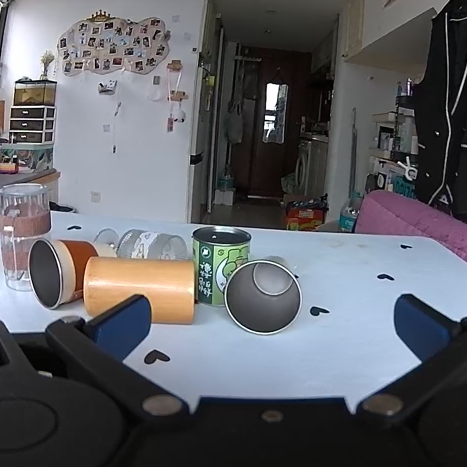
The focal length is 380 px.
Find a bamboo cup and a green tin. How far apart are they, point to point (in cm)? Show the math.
Bamboo cup: at (112, 281), depth ≈ 35.7 cm
Green tin: at (221, 249), depth ≈ 43.3 cm
Offset in the image plane ≈ 10.9 cm
Depth offset = 43.3 - 35.7 = 7.6 cm
Total distance = √(offset in the image plane² + depth offset²) = √(10.9² + 7.6²) = 13.3 cm
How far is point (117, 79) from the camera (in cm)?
246.2
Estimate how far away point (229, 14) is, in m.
3.030
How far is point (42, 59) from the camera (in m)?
2.342
